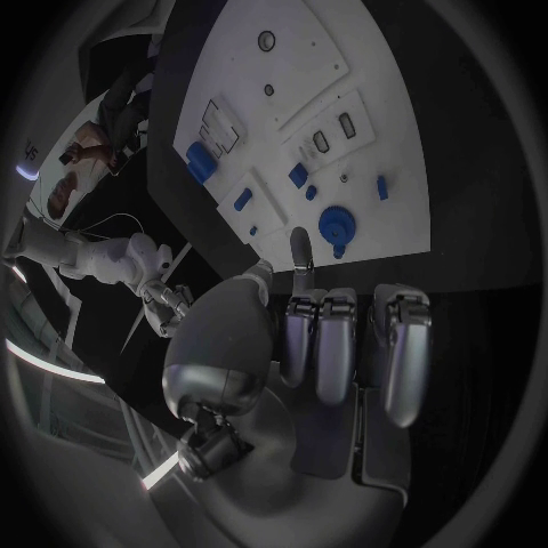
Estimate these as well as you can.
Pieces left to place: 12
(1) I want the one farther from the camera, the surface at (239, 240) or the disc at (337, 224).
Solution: The surface at (239, 240).
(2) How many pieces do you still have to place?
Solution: I still have 12 pieces to place.
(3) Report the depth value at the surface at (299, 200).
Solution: Around 0.241 metres.
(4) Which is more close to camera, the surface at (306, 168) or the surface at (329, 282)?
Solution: The surface at (306, 168).
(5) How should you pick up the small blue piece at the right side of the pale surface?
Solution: Pinch it gently between the thumb and a fingertip, taking care not to knock the nearby pieces.
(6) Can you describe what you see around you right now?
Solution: My metallic robotic hand is in the foreground, reaching towards a pale work surface that holds several blue pieces and some flat boards with cut-out shapes. Off to the left there is a white robotic arm, and a person is visible near the upper left. The image is a dim, round fisheye view with dark edges.
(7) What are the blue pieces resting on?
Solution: A pale work surface
